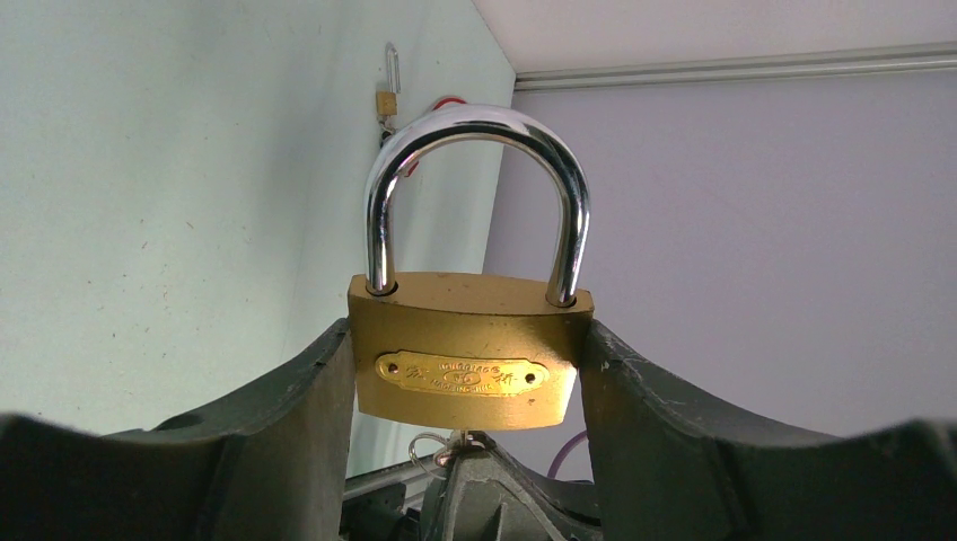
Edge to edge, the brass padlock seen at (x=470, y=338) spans 5 cm.
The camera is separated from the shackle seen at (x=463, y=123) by 10 cm.
